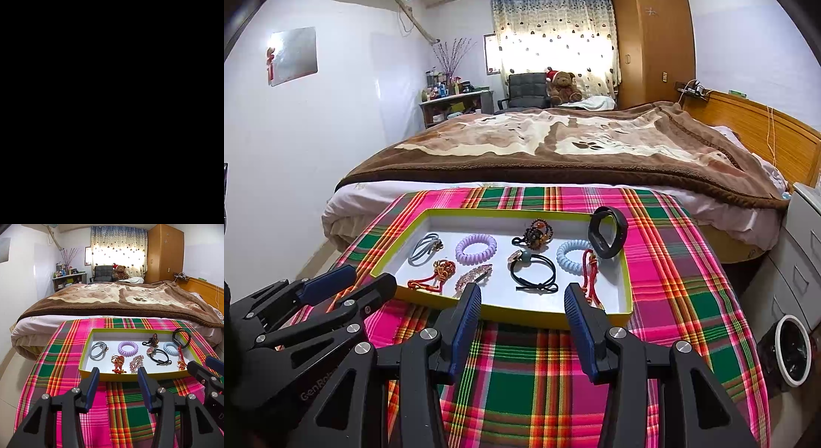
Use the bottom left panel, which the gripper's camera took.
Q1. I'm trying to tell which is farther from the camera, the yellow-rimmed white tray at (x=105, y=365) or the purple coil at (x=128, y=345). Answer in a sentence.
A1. Looking at the yellow-rimmed white tray at (x=105, y=365) and the purple coil at (x=128, y=345), the one further back is the purple coil.

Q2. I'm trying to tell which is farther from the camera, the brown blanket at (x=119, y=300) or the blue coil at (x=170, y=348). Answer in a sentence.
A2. Looking at the brown blanket at (x=119, y=300) and the blue coil at (x=170, y=348), the one further back is the brown blanket.

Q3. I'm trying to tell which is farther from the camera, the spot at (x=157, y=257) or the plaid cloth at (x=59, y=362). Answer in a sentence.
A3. Looking at the spot at (x=157, y=257) and the plaid cloth at (x=59, y=362), the one further back is the spot at (x=157, y=257).

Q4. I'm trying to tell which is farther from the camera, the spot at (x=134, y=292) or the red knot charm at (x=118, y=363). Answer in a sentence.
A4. Looking at the spot at (x=134, y=292) and the red knot charm at (x=118, y=363), the one further back is the spot at (x=134, y=292).

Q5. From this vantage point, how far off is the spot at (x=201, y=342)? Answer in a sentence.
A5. Measured from the camera, the spot at (x=201, y=342) is 29.2 cm away.

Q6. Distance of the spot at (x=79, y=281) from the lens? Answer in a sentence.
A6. From the viewpoint of this photo, the spot at (x=79, y=281) is 216.0 cm away.

